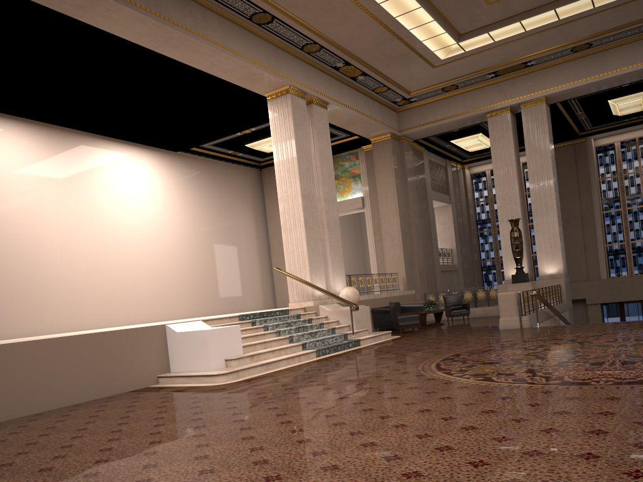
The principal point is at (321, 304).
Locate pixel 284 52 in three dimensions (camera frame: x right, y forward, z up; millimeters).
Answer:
(-893, 13219, 6026)

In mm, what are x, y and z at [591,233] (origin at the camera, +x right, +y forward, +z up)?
(10734, 22018, 2815)

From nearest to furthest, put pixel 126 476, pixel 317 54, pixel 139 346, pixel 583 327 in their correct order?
pixel 126 476, pixel 139 346, pixel 583 327, pixel 317 54

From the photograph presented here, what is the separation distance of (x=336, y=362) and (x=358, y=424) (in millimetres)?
4760

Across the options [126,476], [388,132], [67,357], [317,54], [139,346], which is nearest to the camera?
[126,476]

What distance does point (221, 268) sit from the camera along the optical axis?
62.9 feet

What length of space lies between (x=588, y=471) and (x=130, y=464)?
313 cm

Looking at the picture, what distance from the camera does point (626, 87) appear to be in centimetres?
1682

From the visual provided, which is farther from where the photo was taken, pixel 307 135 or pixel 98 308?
pixel 98 308

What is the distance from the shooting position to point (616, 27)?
566 inches

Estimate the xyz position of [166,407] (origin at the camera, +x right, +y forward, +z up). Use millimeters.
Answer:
(-1854, 6627, -1236)

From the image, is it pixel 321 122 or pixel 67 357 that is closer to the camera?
pixel 67 357

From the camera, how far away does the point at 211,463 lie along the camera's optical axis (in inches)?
156

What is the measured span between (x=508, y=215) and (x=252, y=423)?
556 inches

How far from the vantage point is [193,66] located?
1181cm

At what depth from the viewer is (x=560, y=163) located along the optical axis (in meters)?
22.4

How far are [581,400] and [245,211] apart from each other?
56.4 ft

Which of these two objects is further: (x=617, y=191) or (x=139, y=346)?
(x=617, y=191)

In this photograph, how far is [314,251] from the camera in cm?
1379

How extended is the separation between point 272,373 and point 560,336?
201 inches

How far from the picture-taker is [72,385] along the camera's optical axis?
779cm

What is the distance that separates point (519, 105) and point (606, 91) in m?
2.76

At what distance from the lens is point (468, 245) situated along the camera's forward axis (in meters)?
24.3
